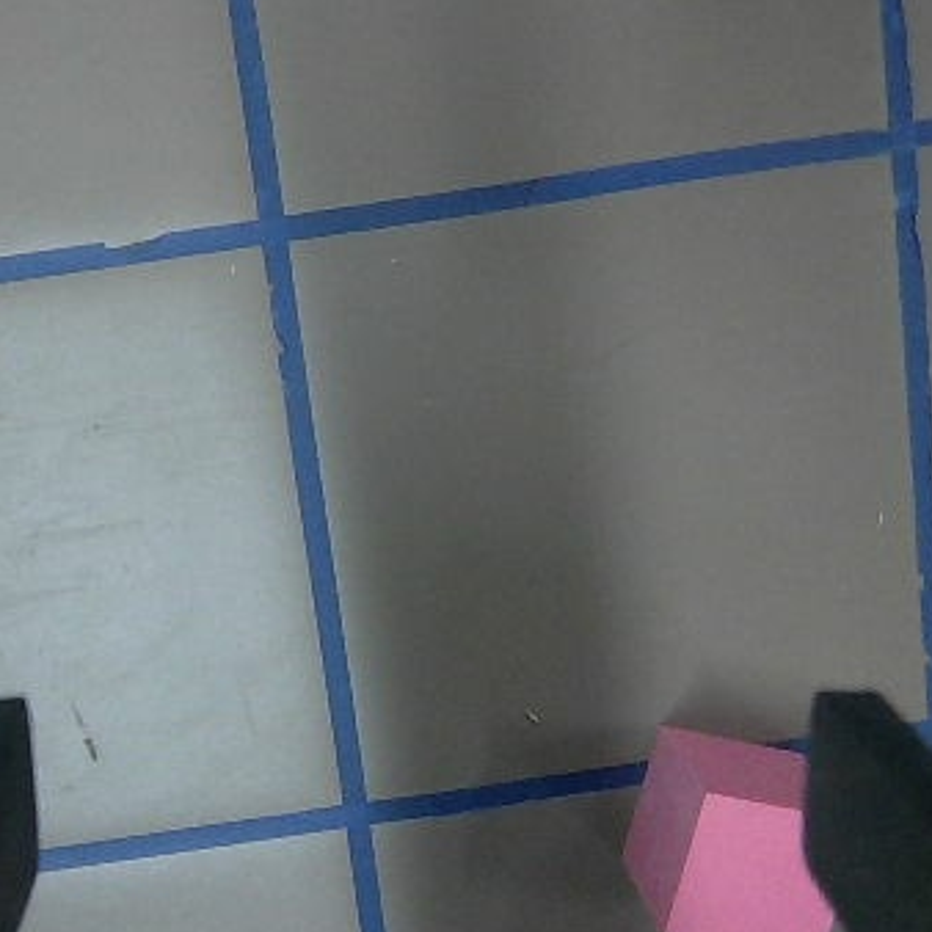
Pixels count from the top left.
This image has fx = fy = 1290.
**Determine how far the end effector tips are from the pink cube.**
14.0 inches

